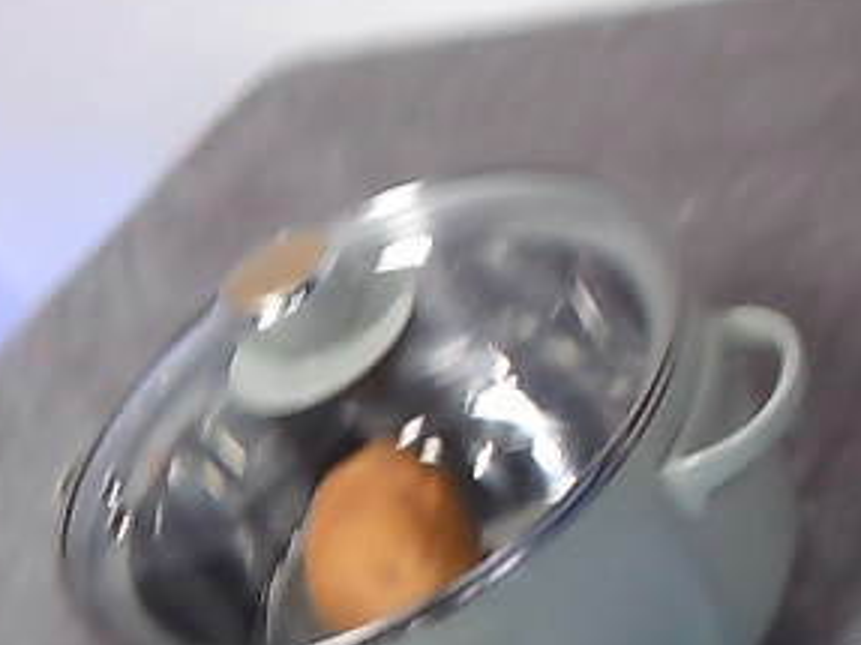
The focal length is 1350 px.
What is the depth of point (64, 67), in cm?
122.1
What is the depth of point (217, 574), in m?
0.51
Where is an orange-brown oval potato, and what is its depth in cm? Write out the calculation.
Position in the image: (388, 523)
Edges: (306, 567), (457, 492)
Size in the image = sqrt((457 - 306)^2 + (567 - 492)^2) = 169 px
Actual size: about 6.0 cm
Distance = focal length * actual size / size in the image = 1350 * 6.0 / 169 = 47.9 cm
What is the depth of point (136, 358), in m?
0.86
